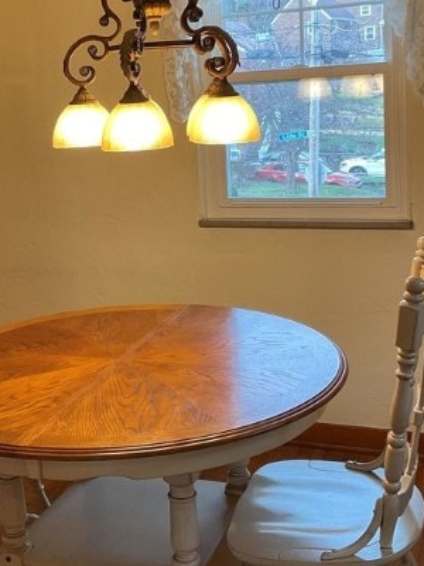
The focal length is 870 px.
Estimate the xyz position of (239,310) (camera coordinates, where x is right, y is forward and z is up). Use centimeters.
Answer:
(8, 271, -8)

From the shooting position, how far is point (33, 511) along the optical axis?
309cm

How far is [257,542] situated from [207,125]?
944 millimetres

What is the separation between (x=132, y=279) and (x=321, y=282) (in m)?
0.79

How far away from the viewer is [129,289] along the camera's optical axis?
3672mm

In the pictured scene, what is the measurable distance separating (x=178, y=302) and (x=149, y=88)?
887 millimetres

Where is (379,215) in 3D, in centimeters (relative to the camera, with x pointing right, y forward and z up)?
(62, 327, 25)

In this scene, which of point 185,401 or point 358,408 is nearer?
point 185,401

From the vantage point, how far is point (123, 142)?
6.28ft

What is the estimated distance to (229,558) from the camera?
235cm

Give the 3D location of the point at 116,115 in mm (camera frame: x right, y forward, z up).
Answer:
(-214, 1927, 377)

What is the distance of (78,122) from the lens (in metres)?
2.08

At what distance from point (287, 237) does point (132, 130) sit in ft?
5.16

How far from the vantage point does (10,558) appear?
2198 mm

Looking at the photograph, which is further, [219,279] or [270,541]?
[219,279]

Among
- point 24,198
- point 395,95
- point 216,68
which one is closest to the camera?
point 216,68

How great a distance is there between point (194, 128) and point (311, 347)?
2.32 ft

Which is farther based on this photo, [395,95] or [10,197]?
[10,197]

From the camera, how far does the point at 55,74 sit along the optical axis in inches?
138

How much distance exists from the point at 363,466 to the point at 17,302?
6.67 ft

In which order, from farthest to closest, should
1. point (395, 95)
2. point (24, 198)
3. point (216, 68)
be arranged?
point (24, 198), point (395, 95), point (216, 68)

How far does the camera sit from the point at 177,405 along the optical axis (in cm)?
199

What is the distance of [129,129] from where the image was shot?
1912 millimetres
